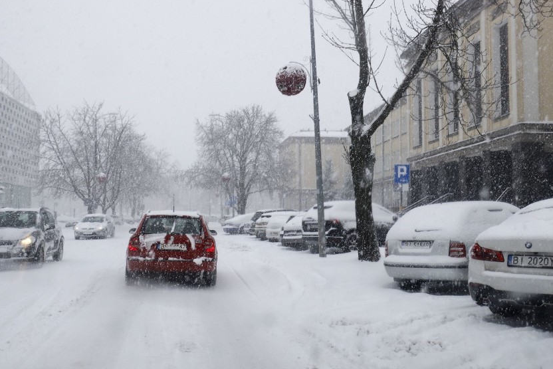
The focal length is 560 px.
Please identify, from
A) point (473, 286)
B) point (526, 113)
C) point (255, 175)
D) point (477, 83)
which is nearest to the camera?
point (473, 286)

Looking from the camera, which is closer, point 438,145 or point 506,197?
point 506,197

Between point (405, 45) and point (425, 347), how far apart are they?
8616 millimetres

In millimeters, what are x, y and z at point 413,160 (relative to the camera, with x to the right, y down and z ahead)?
(8709, -1525, 35534)

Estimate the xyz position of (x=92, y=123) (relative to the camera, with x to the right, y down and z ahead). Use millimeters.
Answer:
(-14778, -4899, 44750)

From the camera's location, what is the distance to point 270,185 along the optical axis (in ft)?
154

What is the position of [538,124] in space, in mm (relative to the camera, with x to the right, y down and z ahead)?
(10526, -2401, 22357)

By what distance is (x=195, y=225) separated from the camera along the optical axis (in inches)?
416

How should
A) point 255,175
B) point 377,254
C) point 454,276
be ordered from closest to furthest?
point 454,276
point 377,254
point 255,175

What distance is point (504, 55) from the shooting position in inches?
965

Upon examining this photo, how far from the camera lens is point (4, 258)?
12824 millimetres

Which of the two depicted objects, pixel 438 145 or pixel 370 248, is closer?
pixel 370 248

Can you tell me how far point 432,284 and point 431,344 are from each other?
3252mm

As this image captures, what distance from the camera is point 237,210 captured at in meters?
49.2

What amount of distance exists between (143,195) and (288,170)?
960 inches

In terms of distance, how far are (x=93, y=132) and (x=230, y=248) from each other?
28365 millimetres

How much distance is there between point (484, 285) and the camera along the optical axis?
247 inches

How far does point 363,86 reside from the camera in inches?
520

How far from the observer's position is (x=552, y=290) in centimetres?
555

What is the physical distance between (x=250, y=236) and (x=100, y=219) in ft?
27.7

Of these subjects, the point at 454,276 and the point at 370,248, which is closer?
the point at 454,276

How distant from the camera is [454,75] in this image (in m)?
12.2

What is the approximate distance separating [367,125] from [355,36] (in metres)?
2.18
